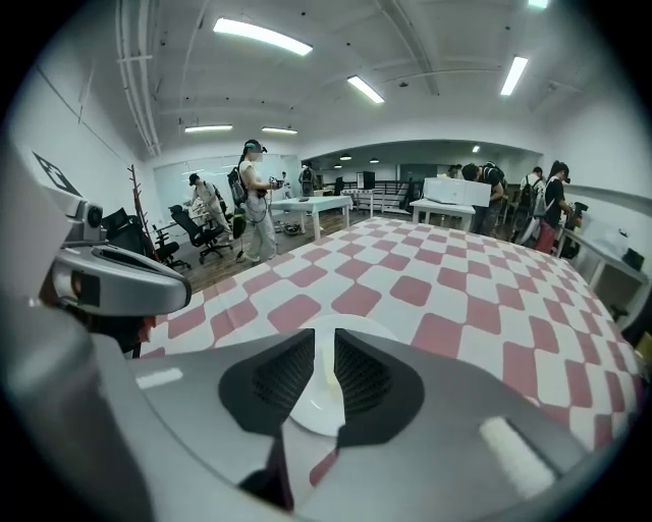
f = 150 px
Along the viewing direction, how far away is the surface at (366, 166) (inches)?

Close to 194.9 inches.

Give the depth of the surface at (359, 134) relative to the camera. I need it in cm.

Looks like 381.4 centimeters.

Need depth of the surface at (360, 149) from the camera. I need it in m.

That's 4.725 meters.

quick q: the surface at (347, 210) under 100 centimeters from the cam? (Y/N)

N

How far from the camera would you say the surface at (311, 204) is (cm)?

176.7 centimeters.

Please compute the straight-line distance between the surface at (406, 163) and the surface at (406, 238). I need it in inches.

I get 201.1 inches.

